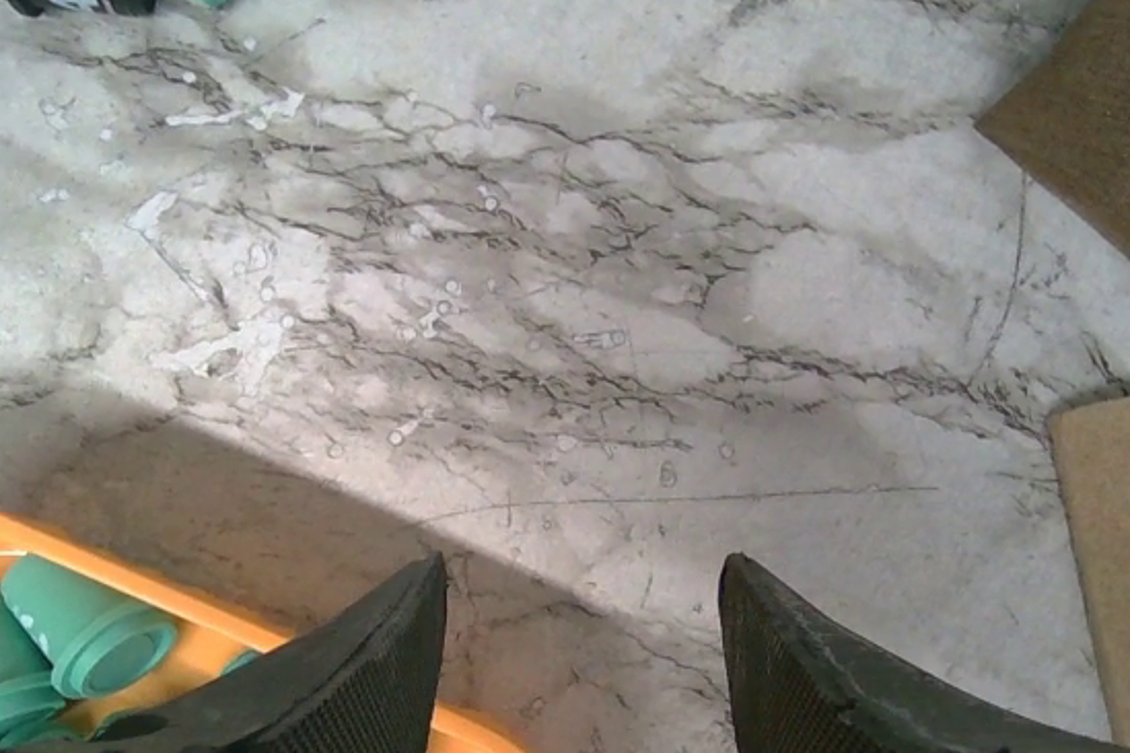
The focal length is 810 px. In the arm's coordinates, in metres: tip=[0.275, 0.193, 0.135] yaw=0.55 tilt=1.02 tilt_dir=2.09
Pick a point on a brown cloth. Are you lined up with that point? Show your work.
Brown cloth: pixel (1128, 124)
Where the gripper would land if lowered straight down: (560, 588)
Error right in the picture ≈ 0.159 m
Error up in the picture ≈ 0.129 m
Picture right, in the arm's axes = (cos(yaw), sin(yaw)) = (cos(0.55), sin(0.55)) = (0.853, 0.523)
Picture up, in the arm's axes = (-sin(yaw), cos(yaw)) = (-0.523, 0.853)
Move = error right · picture right + error up · picture up = 0.159 · (0.853, 0.523) + 0.129 · (-0.523, 0.853) = (0.068, 0.193) m
Target = tip + move = (0.275, 0.193) + (0.068, 0.193) = (0.343, 0.386) m
Length of the move = √(0.068² + 0.193²) = 0.205 m
Lined up (within 0.02 m)? 0.205 ≥ 0.02, so no
